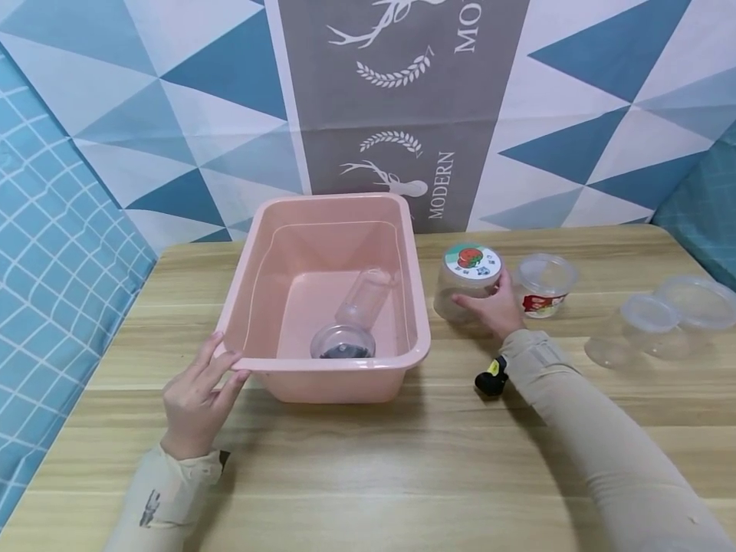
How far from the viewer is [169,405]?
12.62 inches

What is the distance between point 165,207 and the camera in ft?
2.602

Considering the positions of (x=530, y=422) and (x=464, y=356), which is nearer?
(x=530, y=422)

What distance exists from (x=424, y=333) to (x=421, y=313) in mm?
25

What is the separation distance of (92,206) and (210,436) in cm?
51.1

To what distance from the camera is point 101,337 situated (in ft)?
1.849

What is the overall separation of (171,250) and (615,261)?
844mm

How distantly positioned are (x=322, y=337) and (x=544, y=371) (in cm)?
26.2

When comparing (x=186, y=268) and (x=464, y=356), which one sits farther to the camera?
(x=186, y=268)

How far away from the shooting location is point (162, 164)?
58.6 centimetres

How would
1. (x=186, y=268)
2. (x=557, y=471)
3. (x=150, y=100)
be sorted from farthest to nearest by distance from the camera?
(x=186, y=268)
(x=150, y=100)
(x=557, y=471)

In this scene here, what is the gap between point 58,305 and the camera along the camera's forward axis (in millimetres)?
495

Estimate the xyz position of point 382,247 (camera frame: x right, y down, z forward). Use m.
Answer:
(0.024, -0.052, 0.600)

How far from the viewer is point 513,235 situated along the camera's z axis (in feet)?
2.341

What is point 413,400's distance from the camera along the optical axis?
49.2cm

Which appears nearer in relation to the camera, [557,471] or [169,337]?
[557,471]

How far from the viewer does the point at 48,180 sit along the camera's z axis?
51.4 cm

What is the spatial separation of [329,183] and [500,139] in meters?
0.289

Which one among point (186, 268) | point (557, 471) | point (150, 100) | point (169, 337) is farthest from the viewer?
point (186, 268)

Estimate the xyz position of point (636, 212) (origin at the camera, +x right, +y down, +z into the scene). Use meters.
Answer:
(0.497, -0.131, 0.701)

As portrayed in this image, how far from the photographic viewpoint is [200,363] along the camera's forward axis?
33.9 cm

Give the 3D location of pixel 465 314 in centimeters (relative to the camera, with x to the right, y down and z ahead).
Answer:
(15.6, 6.9, 58.7)

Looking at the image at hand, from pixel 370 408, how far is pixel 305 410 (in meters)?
0.088
